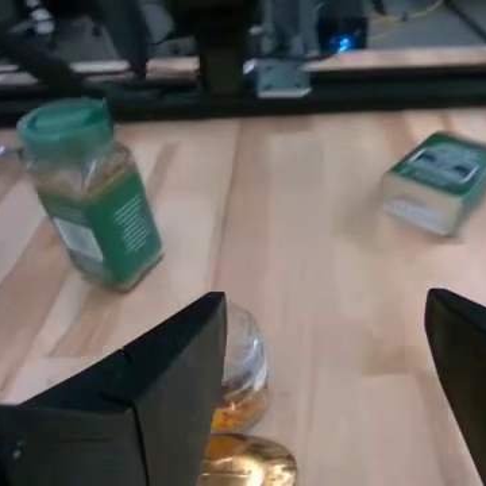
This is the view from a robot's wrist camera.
Q: Is the lid at pixel (68, 128) on the left or right of the gripper as seen in the photo?
A: Looks like left.
Q: How much up or down, in end-effector terms, separates the jaws' aim from the lid at pixel (68, 128)? No need to be exact.
A: 3 centimeters up.
Q: How far is the lid at pixel (68, 128) in front of your fingers, counting only the gripper's forward direction? No need to be exact.
A: 12 centimeters forward.
